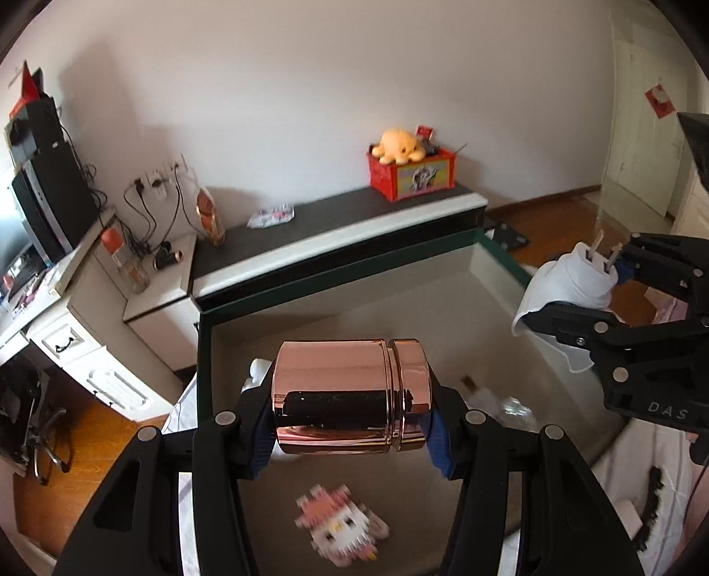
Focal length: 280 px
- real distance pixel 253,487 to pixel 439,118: 56.1 inches
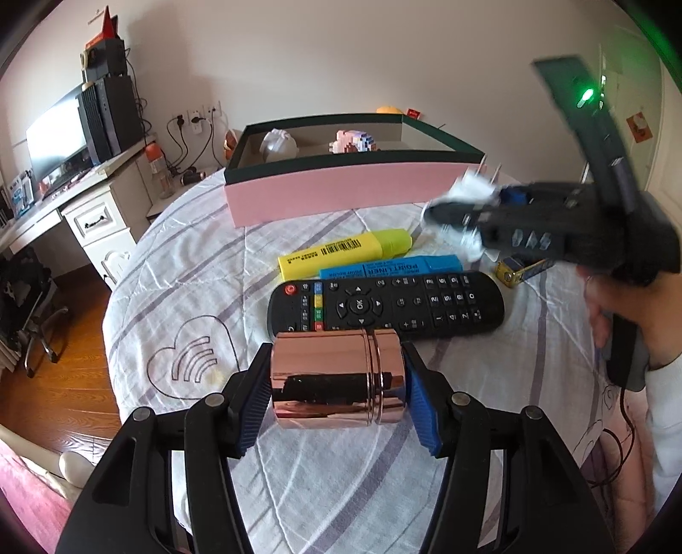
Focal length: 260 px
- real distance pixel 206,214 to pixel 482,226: 10.5 inches
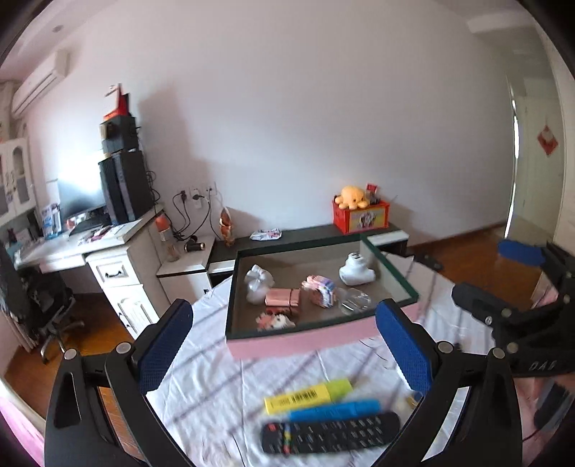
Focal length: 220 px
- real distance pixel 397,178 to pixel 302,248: 52.7 inches
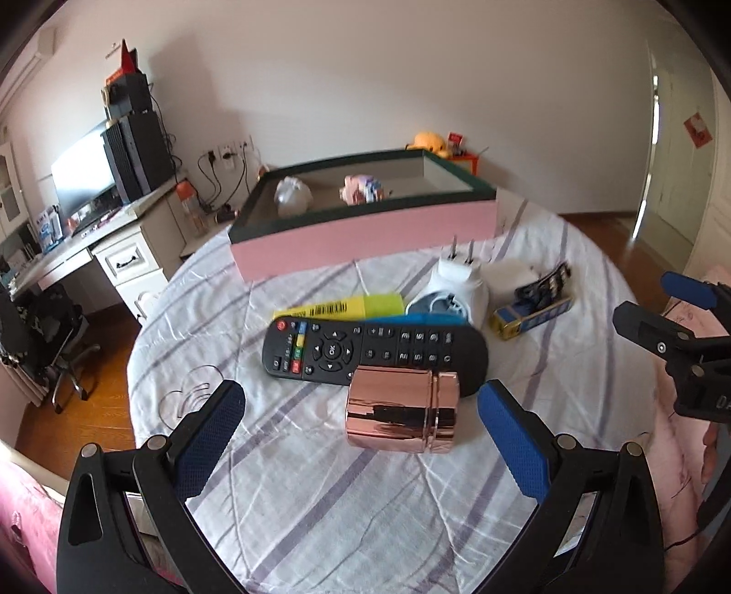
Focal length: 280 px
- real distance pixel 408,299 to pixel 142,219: 40.4 inches
